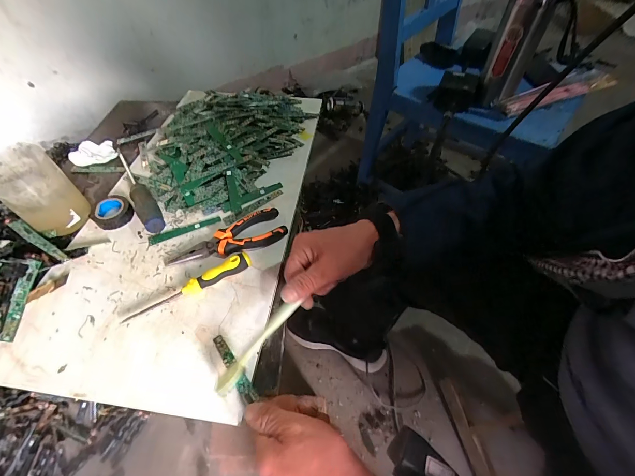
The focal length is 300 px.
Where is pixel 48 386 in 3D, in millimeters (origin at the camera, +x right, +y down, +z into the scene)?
(-273, 151, 307)

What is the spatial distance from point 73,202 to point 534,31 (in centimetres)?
75.9

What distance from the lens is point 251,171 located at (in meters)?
0.489

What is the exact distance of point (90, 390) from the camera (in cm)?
30.6

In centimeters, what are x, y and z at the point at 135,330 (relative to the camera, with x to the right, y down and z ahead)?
(-20.7, 10.6, 34.4)

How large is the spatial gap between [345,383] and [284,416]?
0.494 m

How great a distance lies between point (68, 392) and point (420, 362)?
668 millimetres

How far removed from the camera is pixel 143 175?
49.6cm

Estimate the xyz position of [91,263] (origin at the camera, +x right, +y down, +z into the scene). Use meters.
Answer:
(-0.295, 0.033, 0.395)

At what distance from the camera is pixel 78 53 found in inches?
37.81

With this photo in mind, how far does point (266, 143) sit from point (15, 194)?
0.330 metres

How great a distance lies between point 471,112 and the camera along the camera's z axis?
1.967ft

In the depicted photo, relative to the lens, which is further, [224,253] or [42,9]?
[42,9]

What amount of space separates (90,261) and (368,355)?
55.3 centimetres

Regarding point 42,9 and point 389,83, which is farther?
point 42,9

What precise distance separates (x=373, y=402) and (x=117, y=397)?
21.33 inches

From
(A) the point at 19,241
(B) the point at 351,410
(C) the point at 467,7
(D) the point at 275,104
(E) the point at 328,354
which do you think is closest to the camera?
(A) the point at 19,241

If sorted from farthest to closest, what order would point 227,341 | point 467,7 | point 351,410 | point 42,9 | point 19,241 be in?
point 467,7 → point 42,9 → point 351,410 → point 19,241 → point 227,341

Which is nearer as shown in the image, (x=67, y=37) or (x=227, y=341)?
(x=227, y=341)

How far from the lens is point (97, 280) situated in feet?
1.248

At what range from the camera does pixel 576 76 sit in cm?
61.8

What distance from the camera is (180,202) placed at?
0.449 m

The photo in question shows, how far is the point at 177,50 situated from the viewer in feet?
3.850
